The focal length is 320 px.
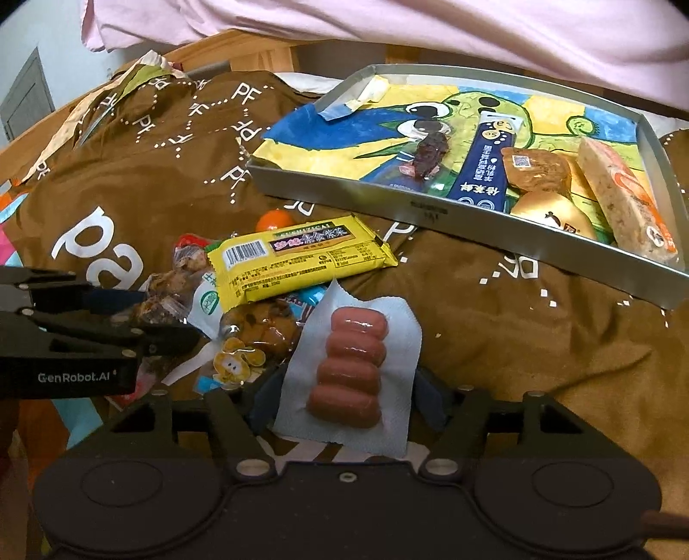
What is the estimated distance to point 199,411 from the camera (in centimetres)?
8.0

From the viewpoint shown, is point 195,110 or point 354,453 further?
point 195,110

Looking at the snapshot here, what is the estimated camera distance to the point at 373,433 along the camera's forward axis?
13.6 cm

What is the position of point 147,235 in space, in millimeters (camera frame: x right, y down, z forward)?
(-176, -55, 240)

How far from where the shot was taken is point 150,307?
17.7 centimetres

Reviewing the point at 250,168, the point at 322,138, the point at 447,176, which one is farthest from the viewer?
the point at 322,138

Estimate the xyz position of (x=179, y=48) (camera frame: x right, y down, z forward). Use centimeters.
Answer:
(-31.1, -45.7, 39.5)

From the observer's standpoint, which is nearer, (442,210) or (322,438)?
(322,438)

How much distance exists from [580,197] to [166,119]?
0.469 m

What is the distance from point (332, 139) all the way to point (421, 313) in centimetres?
21.4

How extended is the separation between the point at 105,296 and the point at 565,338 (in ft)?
0.920

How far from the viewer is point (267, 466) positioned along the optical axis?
2.18 inches

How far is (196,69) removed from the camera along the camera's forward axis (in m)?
0.421

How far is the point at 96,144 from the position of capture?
276 mm

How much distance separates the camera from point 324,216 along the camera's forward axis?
24.5 centimetres

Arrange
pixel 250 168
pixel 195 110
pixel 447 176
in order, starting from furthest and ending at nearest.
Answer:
1. pixel 195 110
2. pixel 250 168
3. pixel 447 176

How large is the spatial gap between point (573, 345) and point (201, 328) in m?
0.210

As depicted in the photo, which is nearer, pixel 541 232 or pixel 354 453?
pixel 354 453

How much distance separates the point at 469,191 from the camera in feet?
0.685

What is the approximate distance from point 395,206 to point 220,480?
0.632ft

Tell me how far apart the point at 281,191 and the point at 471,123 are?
0.199m

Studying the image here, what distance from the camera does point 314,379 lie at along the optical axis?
14.3 centimetres

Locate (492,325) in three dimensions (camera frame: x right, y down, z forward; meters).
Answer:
(0.079, 0.015, 0.163)
